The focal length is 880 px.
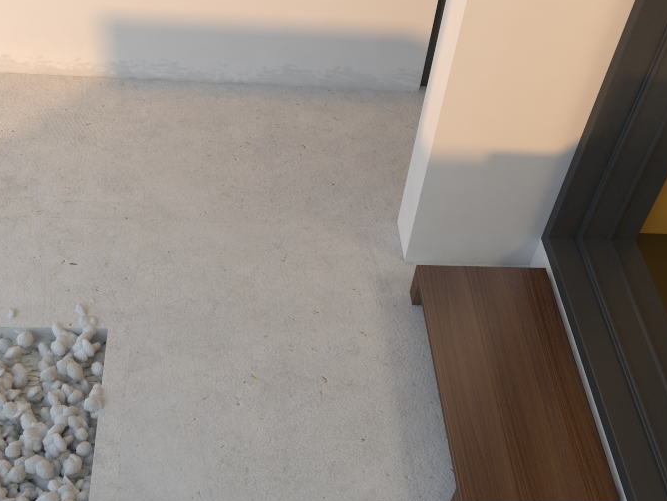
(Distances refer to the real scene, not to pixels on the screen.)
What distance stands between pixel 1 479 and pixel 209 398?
0.49m

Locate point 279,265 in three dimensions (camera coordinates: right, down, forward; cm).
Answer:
(-15, 4, 239)

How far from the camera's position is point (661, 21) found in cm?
197

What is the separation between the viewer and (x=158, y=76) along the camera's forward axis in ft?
9.66

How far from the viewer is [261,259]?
2.40m

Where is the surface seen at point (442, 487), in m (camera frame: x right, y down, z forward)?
(0.24, 0.53, 1.93)

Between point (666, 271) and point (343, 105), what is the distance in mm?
1169

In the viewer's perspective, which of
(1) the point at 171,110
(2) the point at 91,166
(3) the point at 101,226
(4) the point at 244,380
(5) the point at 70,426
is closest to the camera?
(5) the point at 70,426

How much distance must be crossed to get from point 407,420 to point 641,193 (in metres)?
0.85

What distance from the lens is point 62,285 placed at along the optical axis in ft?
7.38

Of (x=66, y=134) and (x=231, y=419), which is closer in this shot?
(x=231, y=419)

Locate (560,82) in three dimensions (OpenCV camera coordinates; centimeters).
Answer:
(52, -38, 209)

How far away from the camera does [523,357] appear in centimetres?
211

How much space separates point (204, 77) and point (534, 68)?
126 centimetres

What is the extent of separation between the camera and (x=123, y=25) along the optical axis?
2.81 meters

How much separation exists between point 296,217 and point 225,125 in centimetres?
46

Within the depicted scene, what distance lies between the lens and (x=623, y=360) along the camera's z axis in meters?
2.07

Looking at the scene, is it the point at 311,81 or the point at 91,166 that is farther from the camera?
the point at 311,81

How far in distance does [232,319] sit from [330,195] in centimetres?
57

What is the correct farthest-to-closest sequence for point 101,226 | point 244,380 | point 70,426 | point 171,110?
point 171,110, point 101,226, point 244,380, point 70,426

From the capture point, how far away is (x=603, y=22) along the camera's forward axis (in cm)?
200

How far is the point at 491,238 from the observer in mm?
2416

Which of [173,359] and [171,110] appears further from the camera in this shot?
[171,110]
